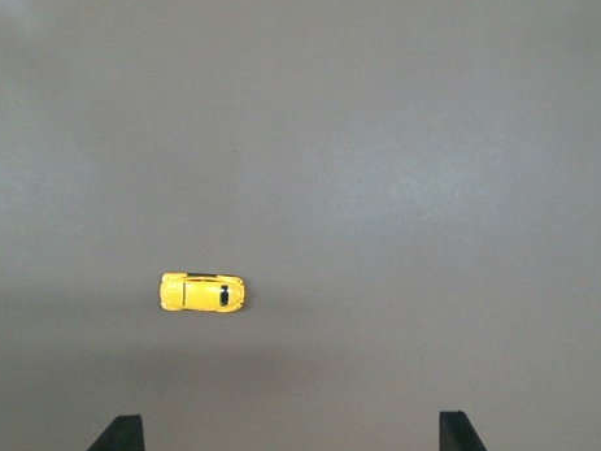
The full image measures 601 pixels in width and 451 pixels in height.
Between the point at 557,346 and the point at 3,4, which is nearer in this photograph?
the point at 557,346

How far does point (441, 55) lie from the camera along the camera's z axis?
0.636 meters

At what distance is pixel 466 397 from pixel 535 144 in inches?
13.19

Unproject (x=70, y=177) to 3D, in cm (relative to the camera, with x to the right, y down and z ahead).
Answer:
(-29.7, -6.2, 66.6)

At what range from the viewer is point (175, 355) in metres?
0.655

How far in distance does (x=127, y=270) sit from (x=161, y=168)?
0.140m

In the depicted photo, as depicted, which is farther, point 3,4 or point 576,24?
point 3,4

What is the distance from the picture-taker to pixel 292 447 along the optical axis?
2.113 ft

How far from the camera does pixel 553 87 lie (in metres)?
0.626

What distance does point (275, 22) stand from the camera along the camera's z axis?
649 mm

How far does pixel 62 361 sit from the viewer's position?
664 millimetres

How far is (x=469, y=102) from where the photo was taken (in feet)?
2.076

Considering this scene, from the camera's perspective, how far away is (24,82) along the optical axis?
67.0 centimetres

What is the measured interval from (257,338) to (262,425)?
4.48 inches

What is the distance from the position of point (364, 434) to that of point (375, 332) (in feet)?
0.441

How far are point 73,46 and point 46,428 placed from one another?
0.499 m

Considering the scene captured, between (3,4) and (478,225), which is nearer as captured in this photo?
(478,225)

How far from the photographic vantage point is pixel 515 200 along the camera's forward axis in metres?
0.628

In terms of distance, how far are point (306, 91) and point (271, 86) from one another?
4.5cm

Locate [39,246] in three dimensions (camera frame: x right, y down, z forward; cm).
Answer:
(-33.9, 2.7, 66.7)

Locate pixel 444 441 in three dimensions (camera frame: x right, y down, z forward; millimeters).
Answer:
(42, 63, 142)
